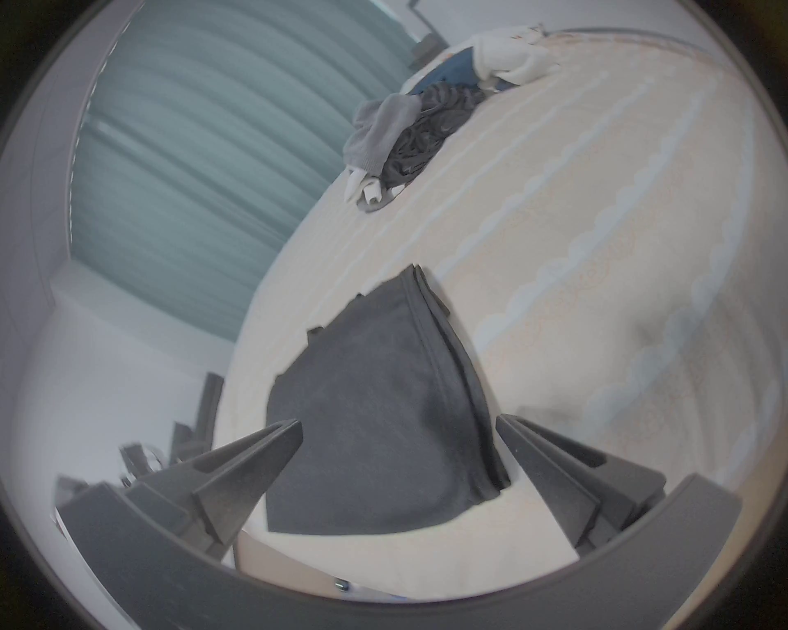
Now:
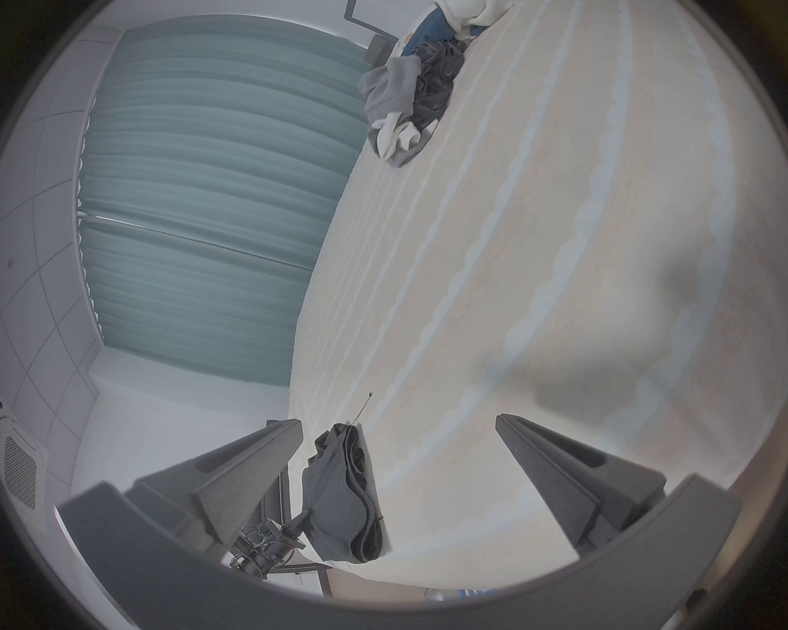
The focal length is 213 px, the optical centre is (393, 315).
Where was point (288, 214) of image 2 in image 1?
[279, 180]
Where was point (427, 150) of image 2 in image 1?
[383, 214]
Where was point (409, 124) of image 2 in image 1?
[376, 182]
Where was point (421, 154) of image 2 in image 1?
[378, 215]
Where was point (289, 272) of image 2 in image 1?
[265, 236]
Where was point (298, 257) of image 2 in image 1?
[277, 225]
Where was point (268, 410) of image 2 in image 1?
[210, 362]
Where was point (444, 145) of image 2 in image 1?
[391, 223]
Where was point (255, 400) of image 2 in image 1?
[201, 348]
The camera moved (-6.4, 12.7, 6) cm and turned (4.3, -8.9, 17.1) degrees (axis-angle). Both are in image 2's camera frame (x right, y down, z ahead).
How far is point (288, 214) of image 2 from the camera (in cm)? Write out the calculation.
In image 1: (279, 180)
Lens distortion: too large to triangulate
Estimated depth ≈ 137.5 cm
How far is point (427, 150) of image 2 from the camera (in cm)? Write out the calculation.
In image 1: (383, 214)
Lens distortion: too large to triangulate
Estimated depth ≈ 28.8 cm
